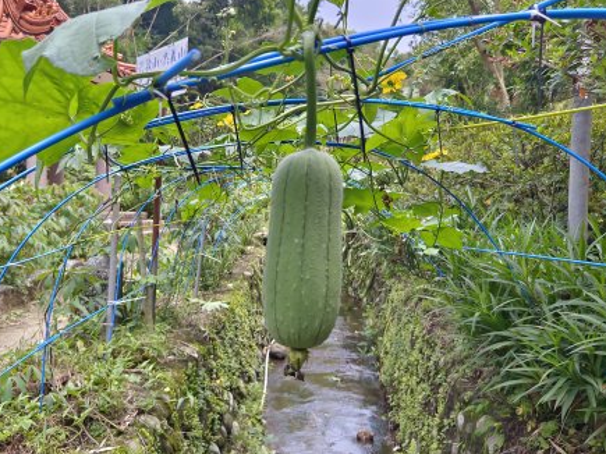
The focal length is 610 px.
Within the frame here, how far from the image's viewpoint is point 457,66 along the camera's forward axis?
9016 mm

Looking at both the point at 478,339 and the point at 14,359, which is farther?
the point at 478,339

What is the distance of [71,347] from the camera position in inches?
121

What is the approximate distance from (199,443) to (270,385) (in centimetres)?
244

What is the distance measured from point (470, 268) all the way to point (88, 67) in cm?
343

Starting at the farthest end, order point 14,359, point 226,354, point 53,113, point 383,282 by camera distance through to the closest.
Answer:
point 383,282 > point 226,354 > point 14,359 > point 53,113

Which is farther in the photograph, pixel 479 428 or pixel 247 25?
pixel 247 25

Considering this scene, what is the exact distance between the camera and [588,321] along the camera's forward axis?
2.73 m

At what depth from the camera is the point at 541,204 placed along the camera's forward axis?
4661mm

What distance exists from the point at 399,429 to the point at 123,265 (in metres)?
2.36

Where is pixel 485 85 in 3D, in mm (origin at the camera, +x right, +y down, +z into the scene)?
(3188, -2480, 10913)

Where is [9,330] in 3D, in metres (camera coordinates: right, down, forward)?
(-2.23, 0.79, 4.49)

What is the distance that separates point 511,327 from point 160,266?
2701 mm

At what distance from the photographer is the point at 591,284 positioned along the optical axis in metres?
3.05

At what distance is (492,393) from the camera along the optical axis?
2.97 metres

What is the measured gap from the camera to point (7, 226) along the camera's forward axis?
18.6 ft

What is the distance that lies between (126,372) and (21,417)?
59cm

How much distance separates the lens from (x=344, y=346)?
22.1ft

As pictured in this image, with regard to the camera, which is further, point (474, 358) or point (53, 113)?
point (474, 358)

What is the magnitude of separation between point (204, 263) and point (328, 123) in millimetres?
3414

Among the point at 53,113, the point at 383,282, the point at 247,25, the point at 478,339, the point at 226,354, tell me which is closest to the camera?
the point at 53,113

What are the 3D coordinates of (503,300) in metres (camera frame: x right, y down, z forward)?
(1.02, 0.37, 3.19)

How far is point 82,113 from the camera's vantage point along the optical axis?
3.37 ft
